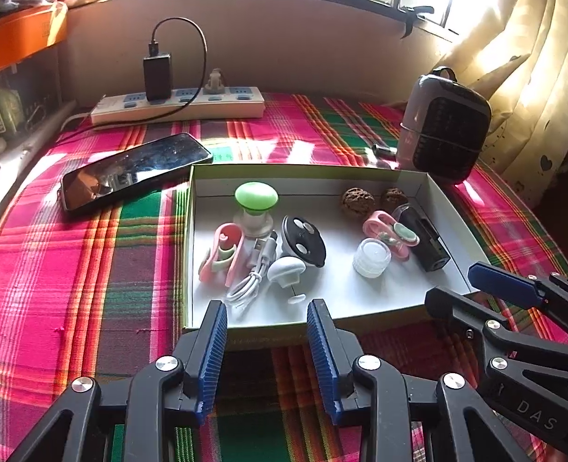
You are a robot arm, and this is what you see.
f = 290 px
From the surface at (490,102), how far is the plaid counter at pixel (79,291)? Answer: 0.805 m
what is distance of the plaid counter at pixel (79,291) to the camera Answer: 0.169 m
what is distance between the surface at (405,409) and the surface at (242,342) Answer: 0.110 m
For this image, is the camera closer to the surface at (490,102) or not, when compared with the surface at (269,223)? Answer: no
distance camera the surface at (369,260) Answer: 0.209 m
